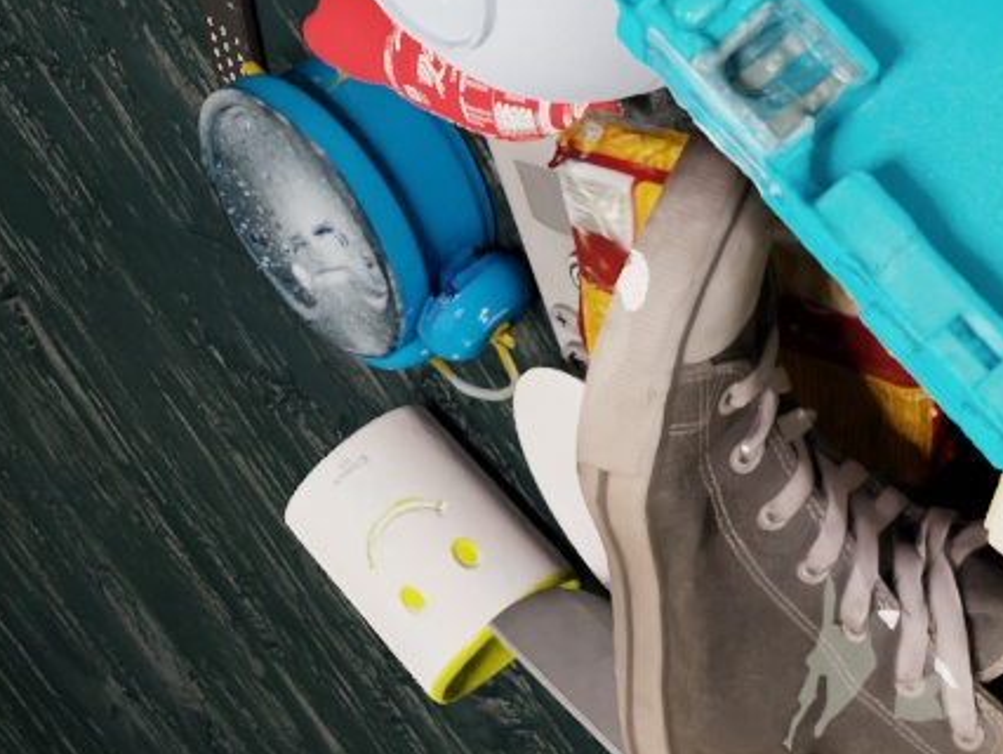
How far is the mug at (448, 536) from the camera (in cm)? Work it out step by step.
Endpoints: (327, 455), (510, 660)
Real size ~ 12.0 cm
Apparent size = sqrt((510 - 327)**2 + (660 - 455)**2) = 275 px
Focal length ~ 2160 px
Distance = focal length * real size / apparent size = 2160 * 12.0 / 275 = 94.3 cm
